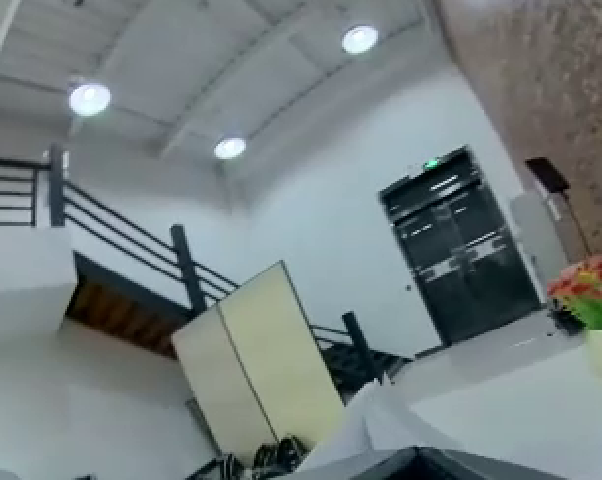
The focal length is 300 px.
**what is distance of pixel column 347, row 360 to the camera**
4.75 meters

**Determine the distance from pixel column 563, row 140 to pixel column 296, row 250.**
5.31 meters

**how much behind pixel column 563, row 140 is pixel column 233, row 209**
5.31 meters

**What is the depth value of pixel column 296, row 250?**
6.54 meters

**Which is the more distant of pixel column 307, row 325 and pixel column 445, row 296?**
Pixel column 445, row 296

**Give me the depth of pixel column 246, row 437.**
2.81 meters

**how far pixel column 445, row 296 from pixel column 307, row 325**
3.40 meters

